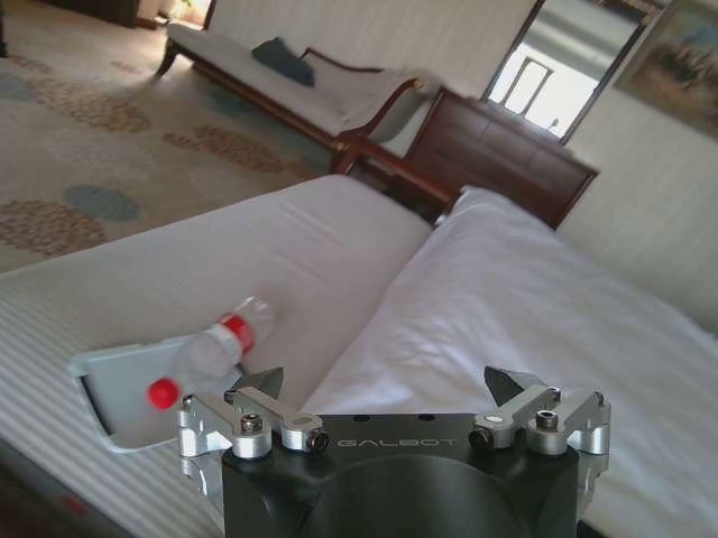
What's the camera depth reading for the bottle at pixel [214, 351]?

0.5 m

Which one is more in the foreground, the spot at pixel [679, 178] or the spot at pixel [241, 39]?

The spot at pixel [679, 178]

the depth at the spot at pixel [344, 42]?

3.4 m

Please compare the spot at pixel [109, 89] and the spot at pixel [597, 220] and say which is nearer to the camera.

The spot at pixel [109, 89]

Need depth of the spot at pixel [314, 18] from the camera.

3.5 m

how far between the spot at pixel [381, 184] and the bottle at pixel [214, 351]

3.1 m

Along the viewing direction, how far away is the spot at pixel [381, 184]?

3.5 m

